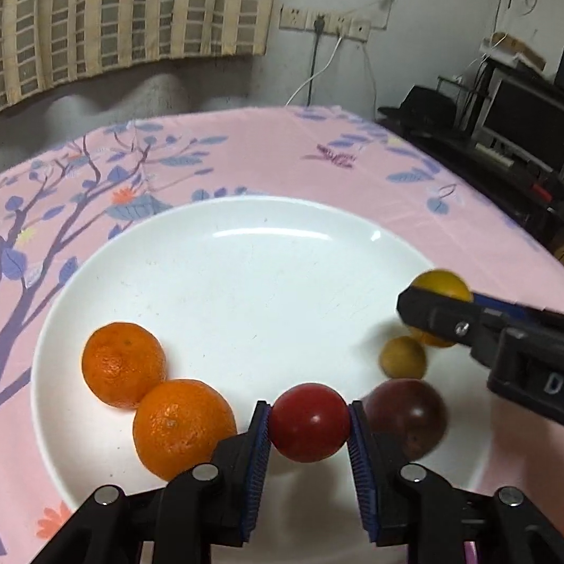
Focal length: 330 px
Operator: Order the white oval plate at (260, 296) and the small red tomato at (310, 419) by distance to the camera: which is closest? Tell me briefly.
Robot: It's the small red tomato.
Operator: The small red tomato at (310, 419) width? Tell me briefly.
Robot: Roughly 27 millimeters.
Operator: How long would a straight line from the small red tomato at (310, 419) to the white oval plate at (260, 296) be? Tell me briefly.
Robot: It's about 124 millimeters.
